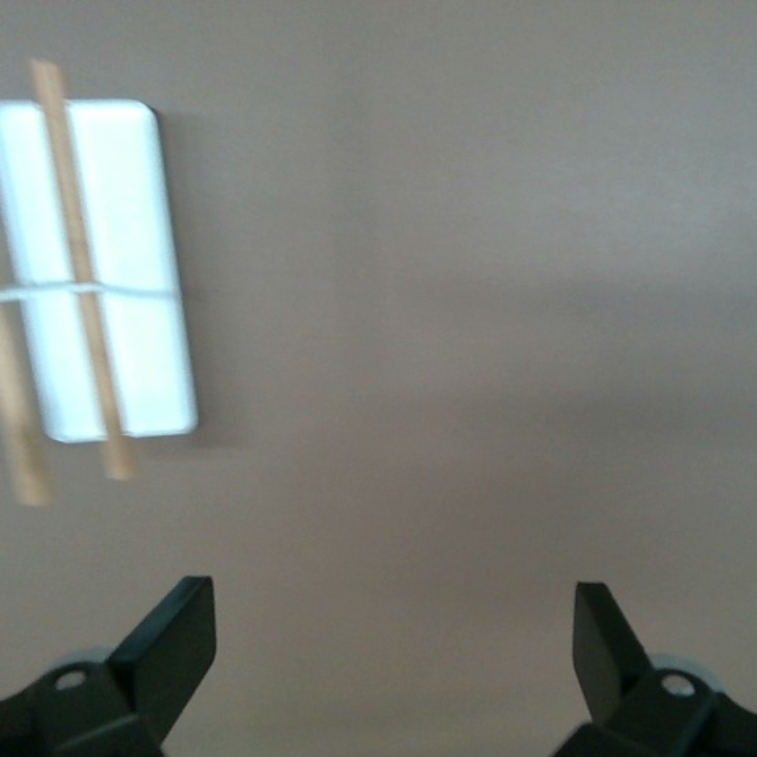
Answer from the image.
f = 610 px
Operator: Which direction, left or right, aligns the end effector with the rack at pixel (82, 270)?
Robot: Going by the photo, left.
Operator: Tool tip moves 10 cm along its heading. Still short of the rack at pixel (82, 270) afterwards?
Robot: Yes.
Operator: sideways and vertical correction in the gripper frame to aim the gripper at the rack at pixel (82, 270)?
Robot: It's 19.5 cm left and 11.2 cm up in the gripper's frame.
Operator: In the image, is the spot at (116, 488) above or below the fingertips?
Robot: In the image, the spot at (116, 488) is above the fingertips.
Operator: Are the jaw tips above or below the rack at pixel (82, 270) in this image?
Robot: In the image, the jaw tips are below the rack at pixel (82, 270).
